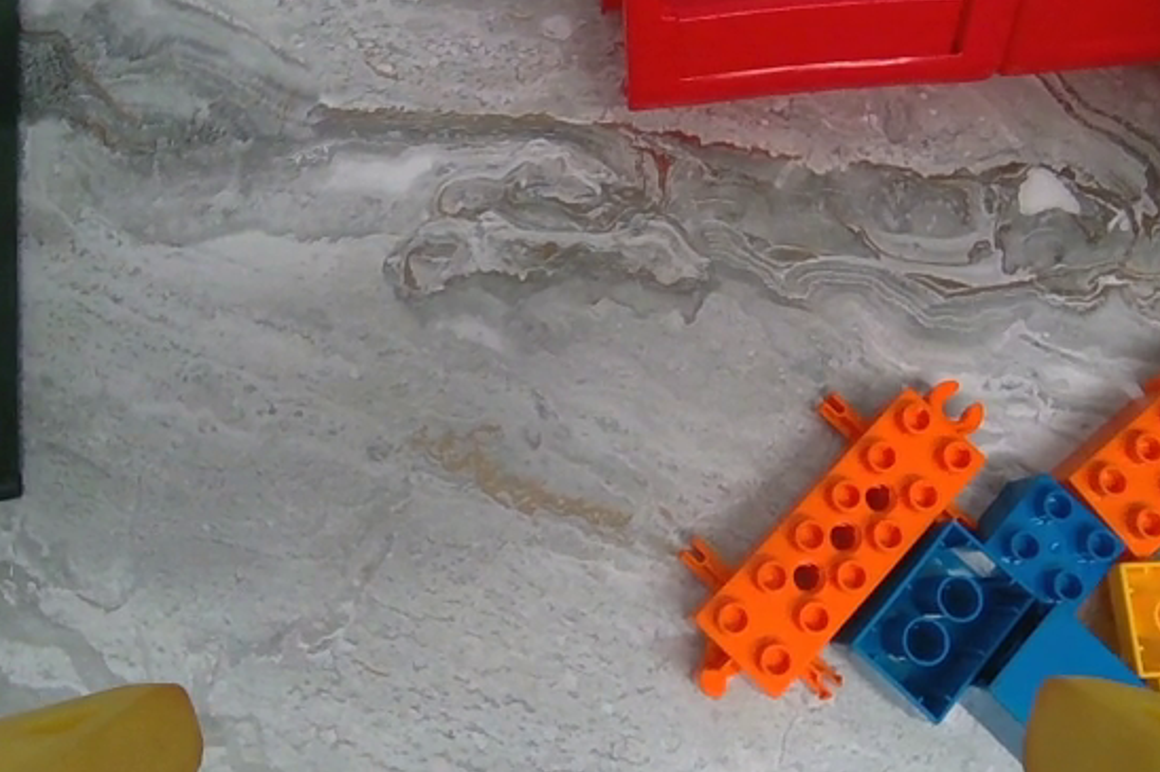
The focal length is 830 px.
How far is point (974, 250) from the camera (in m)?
0.280
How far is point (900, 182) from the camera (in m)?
0.284
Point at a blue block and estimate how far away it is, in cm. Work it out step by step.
Location: (947, 608)
Opposite edges: (888, 679), (990, 560)
Span in pixels = √((990 - 888)² + (679 - 560)²) = 157 px
Actual span ≈ 4.6 cm
Depth = focal length × actual span / span in pixels = 830 × 4.6 / 157 = 24.3 cm
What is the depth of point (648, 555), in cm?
25.2
